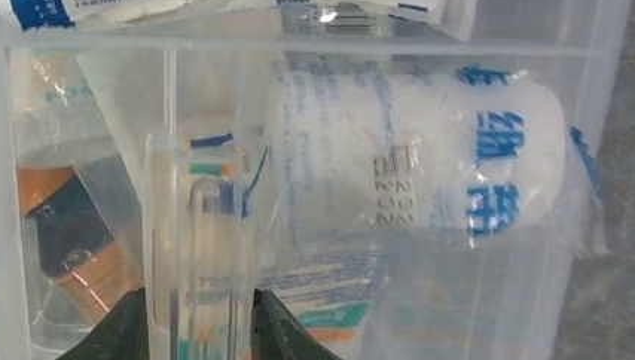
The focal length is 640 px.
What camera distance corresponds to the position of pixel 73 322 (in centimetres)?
24.5

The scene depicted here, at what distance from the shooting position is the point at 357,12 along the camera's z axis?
14.7cm

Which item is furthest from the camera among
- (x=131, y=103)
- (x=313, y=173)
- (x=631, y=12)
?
(x=631, y=12)

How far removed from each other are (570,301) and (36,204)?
239 millimetres

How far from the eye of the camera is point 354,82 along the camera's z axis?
0.14 m

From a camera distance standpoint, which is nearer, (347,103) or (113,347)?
(113,347)

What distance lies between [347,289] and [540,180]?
106 millimetres

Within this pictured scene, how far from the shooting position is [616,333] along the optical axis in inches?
12.70

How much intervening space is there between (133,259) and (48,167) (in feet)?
0.15

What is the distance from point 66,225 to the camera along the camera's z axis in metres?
0.22

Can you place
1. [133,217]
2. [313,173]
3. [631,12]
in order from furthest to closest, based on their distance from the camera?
1. [631,12]
2. [133,217]
3. [313,173]

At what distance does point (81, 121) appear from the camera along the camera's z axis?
0.19m

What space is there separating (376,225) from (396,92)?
27mm

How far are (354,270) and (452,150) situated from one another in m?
0.10

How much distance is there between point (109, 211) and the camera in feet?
0.72

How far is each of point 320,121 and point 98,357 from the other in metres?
0.07

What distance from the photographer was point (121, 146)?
18.7 cm

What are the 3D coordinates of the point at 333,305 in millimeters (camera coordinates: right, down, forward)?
(5, 45, 234)

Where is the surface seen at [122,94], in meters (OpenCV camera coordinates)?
(-0.056, -0.025, 0.180)

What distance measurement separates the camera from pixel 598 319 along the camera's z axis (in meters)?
0.32

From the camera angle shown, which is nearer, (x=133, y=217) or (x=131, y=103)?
(x=131, y=103)

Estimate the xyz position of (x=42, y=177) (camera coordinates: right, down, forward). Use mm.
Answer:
(-95, -1, 211)
